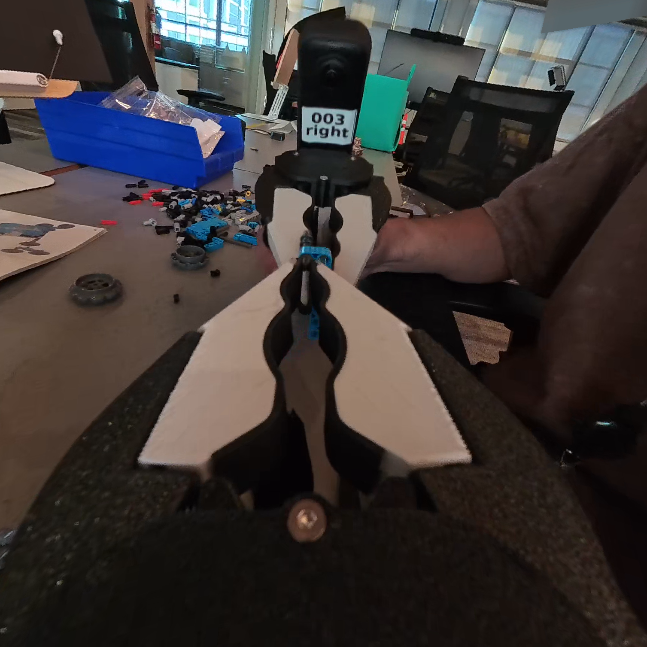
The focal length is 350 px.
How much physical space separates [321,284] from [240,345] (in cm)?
4.2

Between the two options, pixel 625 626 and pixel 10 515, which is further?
pixel 10 515

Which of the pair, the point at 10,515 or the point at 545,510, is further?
the point at 10,515

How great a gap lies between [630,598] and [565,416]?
0.369ft

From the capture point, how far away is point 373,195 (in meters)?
0.230

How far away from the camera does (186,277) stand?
35.2 cm

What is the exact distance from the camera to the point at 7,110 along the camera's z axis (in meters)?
2.941

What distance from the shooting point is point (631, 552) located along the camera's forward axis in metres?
0.225

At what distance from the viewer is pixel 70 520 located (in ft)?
0.185

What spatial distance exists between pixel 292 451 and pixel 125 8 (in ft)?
6.945

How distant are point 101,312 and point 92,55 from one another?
17.85 inches

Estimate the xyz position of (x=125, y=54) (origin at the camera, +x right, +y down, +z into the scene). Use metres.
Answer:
(-0.910, -1.234, 1.455)

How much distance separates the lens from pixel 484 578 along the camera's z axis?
0.162 ft

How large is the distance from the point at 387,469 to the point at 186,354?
0.176ft

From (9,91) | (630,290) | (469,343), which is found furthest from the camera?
(469,343)

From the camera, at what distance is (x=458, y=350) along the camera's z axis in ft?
0.999

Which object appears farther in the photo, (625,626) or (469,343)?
(469,343)

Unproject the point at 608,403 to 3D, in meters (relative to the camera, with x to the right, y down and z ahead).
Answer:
(0.207, 0.056, 0.265)

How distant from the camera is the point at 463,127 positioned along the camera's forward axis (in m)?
1.357

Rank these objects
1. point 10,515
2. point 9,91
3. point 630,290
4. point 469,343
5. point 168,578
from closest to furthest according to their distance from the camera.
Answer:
point 168,578 → point 10,515 → point 630,290 → point 9,91 → point 469,343

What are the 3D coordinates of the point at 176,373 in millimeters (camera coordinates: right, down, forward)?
(-35, 11, 81)

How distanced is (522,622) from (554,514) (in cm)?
2.0

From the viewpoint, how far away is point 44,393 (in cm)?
21.7
